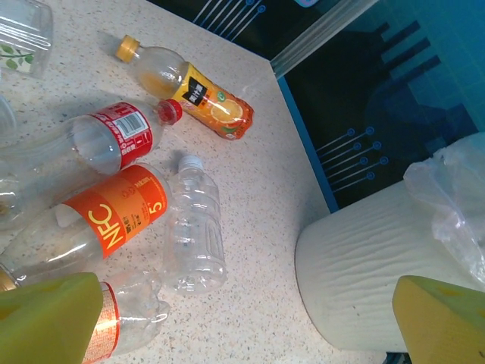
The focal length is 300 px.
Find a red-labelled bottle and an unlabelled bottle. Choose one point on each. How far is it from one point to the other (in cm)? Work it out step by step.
Red-labelled bottle: pixel (95, 140), depth ~ 25.7 cm
Unlabelled bottle: pixel (195, 227), depth ~ 28.9 cm
Gap across the image ~ 11.7 cm
Depth gap = 28.9 - 25.7 = 3.2 cm
Total distance = sqrt(gap across the image**2 + depth gap**2) = sqrt(11.7**2 + 3.2**2) = 12.1 cm
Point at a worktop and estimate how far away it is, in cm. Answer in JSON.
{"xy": [265, 189], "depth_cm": 50.6}
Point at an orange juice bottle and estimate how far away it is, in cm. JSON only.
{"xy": [198, 97], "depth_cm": 40.1}
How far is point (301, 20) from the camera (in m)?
0.681
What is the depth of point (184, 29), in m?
0.534
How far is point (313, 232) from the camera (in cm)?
48.8
